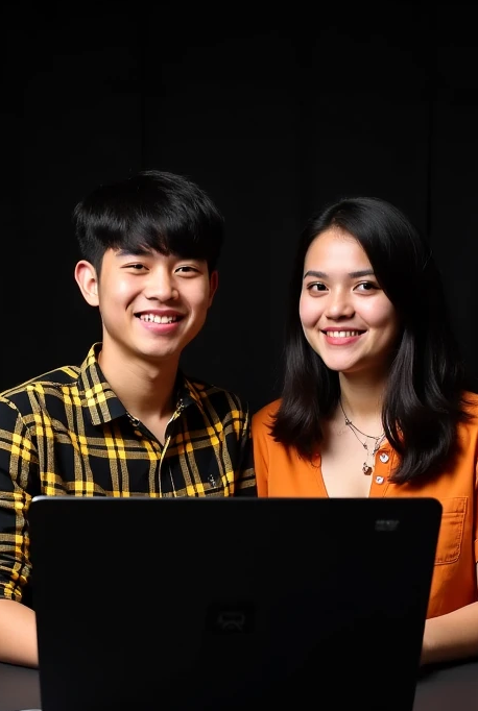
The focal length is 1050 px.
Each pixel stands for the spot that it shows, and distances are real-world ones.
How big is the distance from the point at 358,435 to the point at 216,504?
1050mm

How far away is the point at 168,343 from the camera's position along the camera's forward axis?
1881 mm

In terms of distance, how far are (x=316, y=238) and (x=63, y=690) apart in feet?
3.93

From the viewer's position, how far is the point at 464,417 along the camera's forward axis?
1.98m

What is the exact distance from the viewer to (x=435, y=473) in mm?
1931

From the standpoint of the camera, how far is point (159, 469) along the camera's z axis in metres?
1.93

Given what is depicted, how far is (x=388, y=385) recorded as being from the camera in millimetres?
2024

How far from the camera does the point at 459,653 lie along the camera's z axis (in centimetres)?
148

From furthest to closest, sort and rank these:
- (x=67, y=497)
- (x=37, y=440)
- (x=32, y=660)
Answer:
1. (x=37, y=440)
2. (x=32, y=660)
3. (x=67, y=497)

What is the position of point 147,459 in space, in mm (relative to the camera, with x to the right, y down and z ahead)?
(-169, 192, 1936)

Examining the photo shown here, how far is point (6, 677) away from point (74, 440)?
0.57 m

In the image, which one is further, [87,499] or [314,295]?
[314,295]

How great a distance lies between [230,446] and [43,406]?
39 cm

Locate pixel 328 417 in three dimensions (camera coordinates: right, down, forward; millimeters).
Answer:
(181, 126, 2122)

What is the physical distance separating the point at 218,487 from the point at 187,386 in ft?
0.67

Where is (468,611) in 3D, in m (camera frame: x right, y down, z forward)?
(0.35, 0.39, 1.56)

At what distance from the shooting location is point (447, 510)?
6.20ft

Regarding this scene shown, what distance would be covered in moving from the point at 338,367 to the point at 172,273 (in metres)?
0.36

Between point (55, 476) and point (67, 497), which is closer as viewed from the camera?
point (67, 497)

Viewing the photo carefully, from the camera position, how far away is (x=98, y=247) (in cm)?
197

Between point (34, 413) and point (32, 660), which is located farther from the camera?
point (34, 413)

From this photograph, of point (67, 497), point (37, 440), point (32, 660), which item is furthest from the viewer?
point (37, 440)

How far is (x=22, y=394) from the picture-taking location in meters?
1.87
